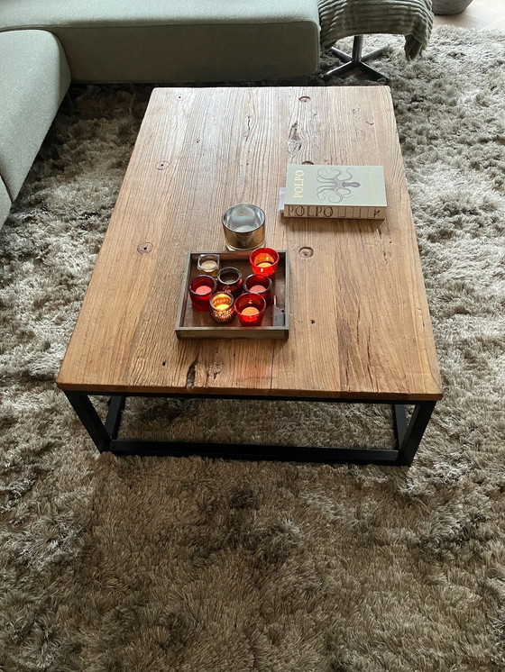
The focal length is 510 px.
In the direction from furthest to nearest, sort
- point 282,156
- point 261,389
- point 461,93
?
point 461,93 > point 282,156 > point 261,389

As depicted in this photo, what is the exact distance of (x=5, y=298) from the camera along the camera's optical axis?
166 cm

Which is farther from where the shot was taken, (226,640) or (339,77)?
(339,77)

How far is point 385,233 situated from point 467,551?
741 mm

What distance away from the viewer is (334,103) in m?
1.57

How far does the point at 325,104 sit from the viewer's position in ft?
5.14

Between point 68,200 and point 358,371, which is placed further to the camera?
point 68,200

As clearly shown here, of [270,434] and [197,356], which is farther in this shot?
[270,434]

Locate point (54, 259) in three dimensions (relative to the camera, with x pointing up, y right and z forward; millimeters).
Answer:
(261, -679, 1761)

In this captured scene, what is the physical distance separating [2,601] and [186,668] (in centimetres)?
42

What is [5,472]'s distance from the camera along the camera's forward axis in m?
1.30

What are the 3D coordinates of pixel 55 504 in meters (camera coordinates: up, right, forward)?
(-0.41, -0.47, 1.24)

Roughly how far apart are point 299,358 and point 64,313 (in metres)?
0.93

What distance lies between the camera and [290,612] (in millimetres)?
1072

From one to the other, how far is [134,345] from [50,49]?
1618mm

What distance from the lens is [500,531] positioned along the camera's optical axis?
1.16 meters

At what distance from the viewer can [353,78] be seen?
2447 mm

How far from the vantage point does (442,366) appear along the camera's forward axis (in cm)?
144

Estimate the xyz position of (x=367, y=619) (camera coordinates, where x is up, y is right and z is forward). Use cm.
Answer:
(-59, 24, 106)

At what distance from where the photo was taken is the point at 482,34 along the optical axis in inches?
104

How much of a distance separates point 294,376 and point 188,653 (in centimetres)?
60

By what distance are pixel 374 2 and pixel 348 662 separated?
2295mm

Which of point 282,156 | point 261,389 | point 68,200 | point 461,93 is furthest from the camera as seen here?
point 461,93
